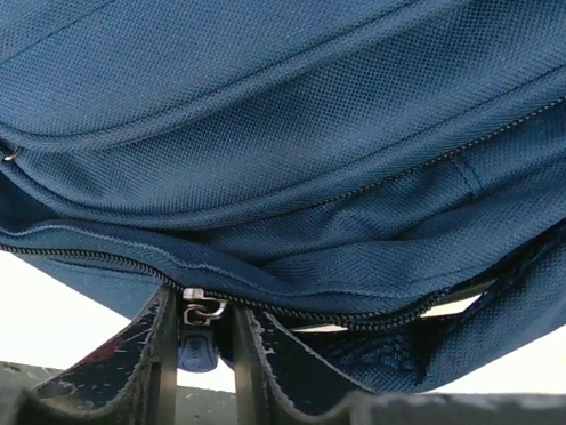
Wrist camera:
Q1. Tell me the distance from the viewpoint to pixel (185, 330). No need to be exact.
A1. Approximately 132 mm.

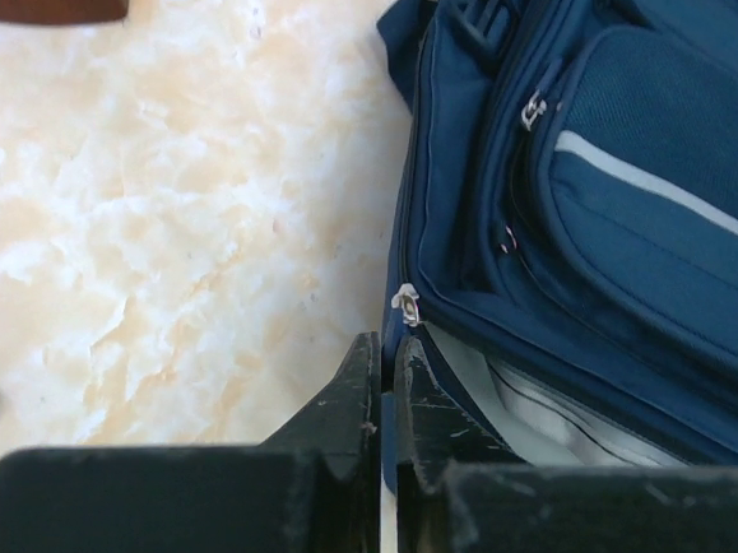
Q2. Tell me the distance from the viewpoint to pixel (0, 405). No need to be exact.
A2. Approximately 232 mm.

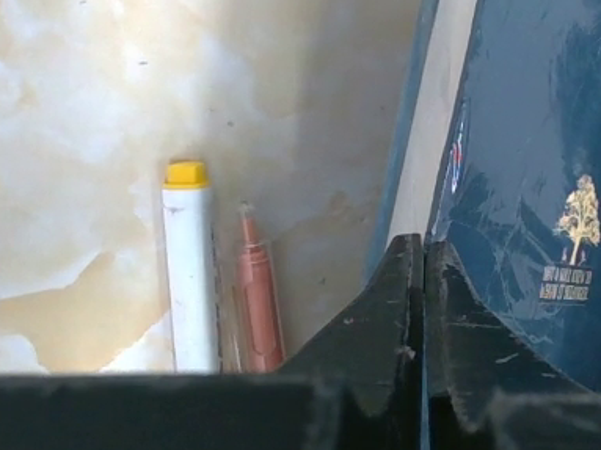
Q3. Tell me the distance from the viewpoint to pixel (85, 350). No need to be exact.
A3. Approximately 196 mm.

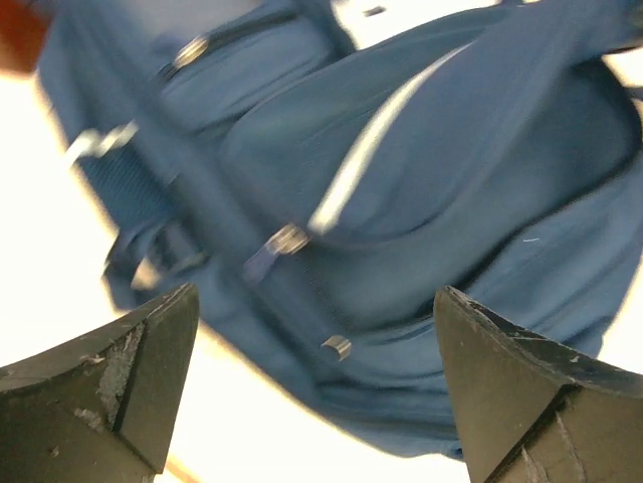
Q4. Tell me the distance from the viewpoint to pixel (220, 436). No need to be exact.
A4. Approximately 304 mm.

